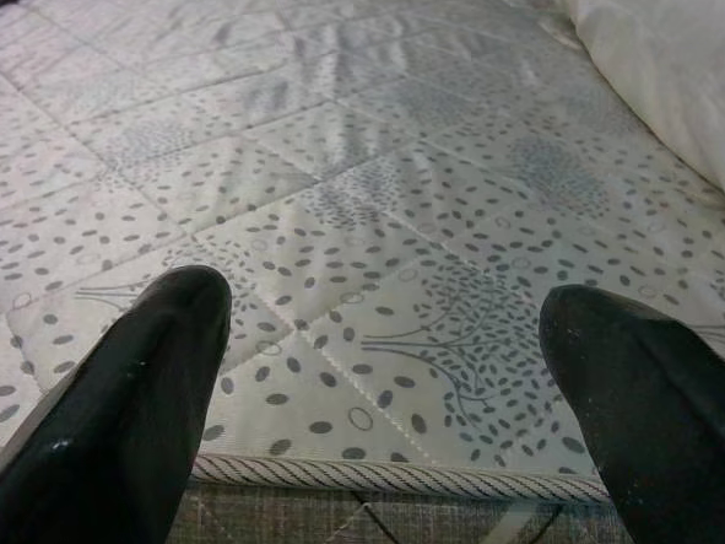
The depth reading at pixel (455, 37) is 59.3cm.
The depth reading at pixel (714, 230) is 31.4cm.
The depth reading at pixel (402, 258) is 27.4cm.
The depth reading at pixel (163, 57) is 51.4cm.
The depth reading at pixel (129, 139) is 37.3cm.
